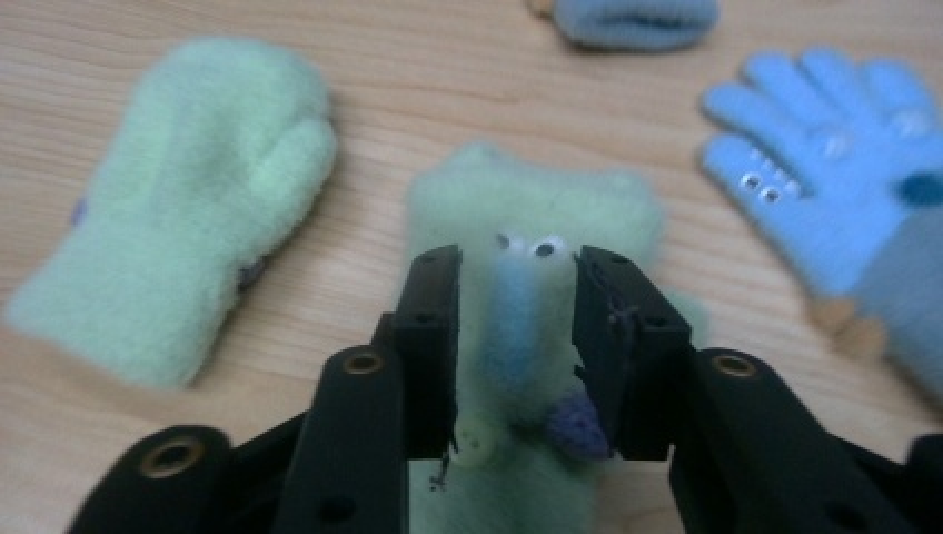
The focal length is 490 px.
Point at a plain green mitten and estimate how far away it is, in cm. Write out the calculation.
Pixel: (214, 170)
Endpoints: (96, 362), (280, 50)
Span in the image = sqrt((280 - 96)^2 + (362 - 50)^2) = 362 px
Physical span ≈ 10.6 cm
Depth = focal length * physical span / span in the image = 490 * 10.6 / 362 = 14.3 cm
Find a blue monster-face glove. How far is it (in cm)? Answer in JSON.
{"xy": [824, 161], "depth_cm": 15.0}
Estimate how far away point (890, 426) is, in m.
0.123
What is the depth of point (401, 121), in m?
0.177
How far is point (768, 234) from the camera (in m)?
0.145
